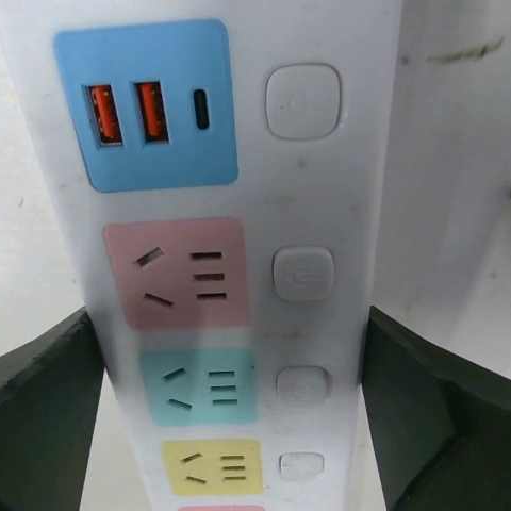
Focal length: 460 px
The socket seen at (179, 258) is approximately 3 cm in width.
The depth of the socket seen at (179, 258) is 11 cm.
